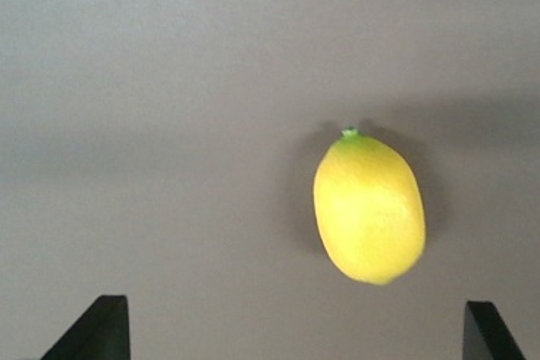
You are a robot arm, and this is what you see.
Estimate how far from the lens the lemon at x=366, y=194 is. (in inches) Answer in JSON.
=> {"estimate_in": 12.1}
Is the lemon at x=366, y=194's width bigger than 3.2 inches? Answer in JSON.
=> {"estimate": false}
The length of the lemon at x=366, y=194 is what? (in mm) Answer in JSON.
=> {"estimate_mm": 90}
